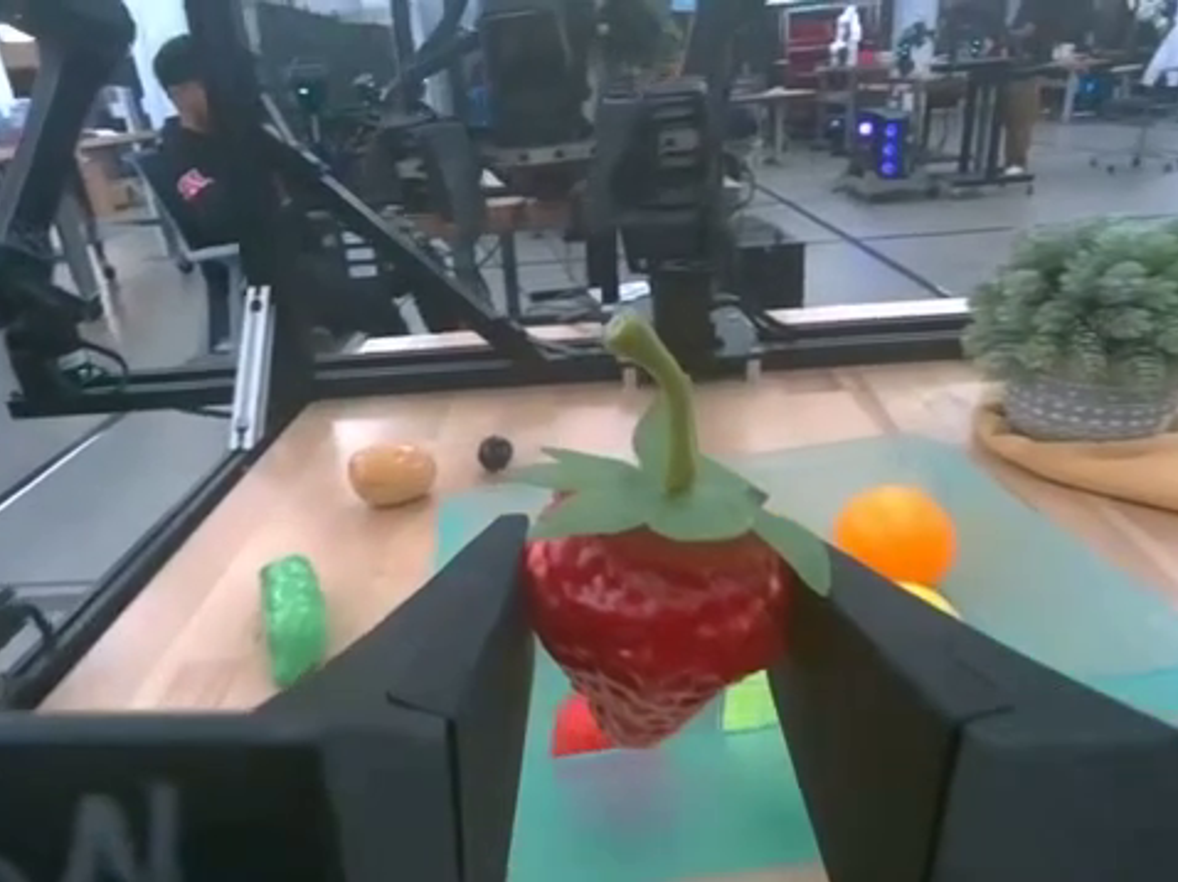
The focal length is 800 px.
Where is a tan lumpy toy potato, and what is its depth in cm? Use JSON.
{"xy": [390, 466], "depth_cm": 51.9}
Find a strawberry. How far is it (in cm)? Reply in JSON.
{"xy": [664, 562], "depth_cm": 8.1}
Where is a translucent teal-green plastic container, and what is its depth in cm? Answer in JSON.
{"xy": [669, 814], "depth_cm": 24.3}
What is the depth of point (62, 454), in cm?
280.2
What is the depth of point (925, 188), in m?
4.986
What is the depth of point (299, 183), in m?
0.668
